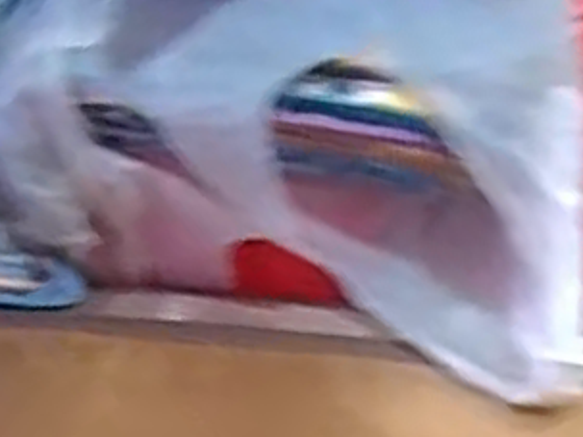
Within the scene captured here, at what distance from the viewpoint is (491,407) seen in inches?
28.28

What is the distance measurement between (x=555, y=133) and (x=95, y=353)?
1.093 ft

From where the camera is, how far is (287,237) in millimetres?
825

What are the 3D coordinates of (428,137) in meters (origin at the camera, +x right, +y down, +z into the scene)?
(0.090, -0.054, 0.786)

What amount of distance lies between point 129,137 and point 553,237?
296mm

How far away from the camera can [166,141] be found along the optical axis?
0.814m

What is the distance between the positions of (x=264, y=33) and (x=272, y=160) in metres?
0.087

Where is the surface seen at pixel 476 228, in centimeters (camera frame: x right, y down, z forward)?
(13.9, 0.7, 89.6)

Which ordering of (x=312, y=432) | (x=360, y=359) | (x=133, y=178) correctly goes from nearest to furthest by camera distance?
1. (x=312, y=432)
2. (x=360, y=359)
3. (x=133, y=178)

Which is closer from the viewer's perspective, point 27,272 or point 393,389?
point 393,389

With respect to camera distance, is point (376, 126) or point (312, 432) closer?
point (312, 432)

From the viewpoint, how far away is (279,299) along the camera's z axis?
2.742ft

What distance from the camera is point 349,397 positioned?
2.352 ft

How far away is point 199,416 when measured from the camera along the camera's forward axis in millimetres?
687

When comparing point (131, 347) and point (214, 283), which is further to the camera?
point (214, 283)

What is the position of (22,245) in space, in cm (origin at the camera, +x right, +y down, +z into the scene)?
(-20.5, 2.0, 86.8)

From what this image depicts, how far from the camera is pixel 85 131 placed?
82.5 centimetres

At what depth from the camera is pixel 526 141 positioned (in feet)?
2.524

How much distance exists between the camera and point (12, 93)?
0.826 m

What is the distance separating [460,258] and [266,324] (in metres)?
0.178

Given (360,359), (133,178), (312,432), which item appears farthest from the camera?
(133,178)

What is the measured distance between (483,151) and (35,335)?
0.322 m

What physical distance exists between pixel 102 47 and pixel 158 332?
0.678 ft
